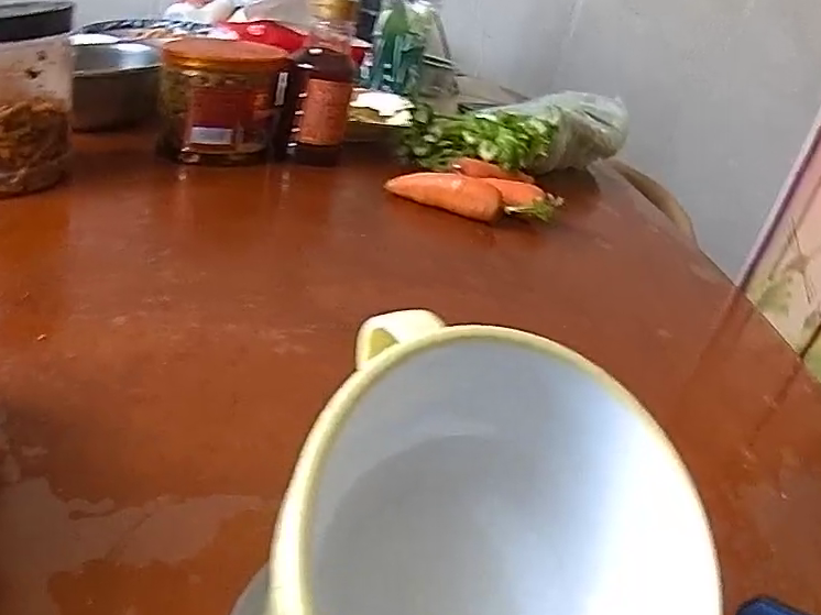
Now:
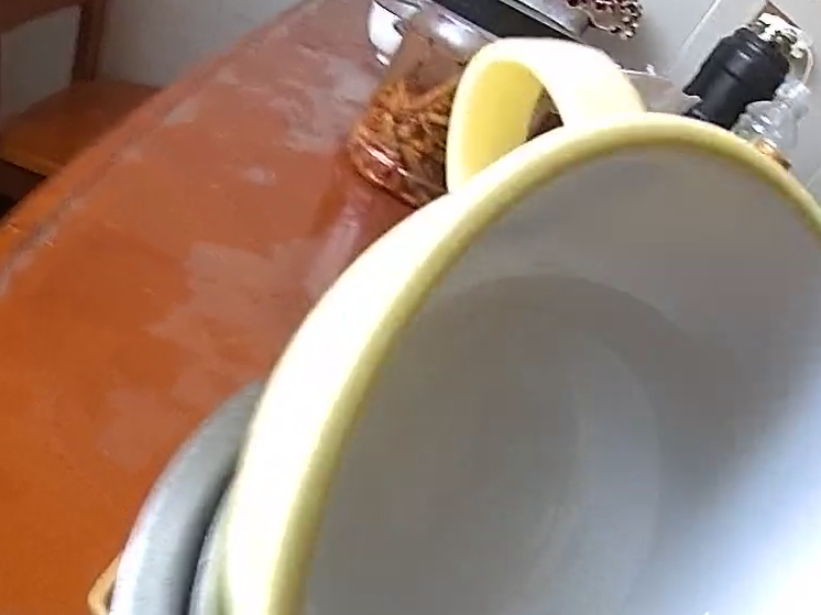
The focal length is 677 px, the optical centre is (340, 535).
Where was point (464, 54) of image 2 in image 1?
out of view
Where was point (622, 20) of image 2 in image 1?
out of view
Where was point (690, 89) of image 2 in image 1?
out of view
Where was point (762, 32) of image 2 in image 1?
out of view
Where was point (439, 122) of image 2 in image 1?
out of view
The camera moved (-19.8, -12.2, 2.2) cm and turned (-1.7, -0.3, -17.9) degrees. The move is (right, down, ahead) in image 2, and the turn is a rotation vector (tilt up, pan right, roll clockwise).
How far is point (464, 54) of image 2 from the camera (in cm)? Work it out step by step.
In image 1: out of view, so can't triangulate
Estimated depth: about 28.4 cm
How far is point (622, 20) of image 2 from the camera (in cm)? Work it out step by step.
In image 1: out of view, so can't triangulate
Estimated depth: about 73.7 cm
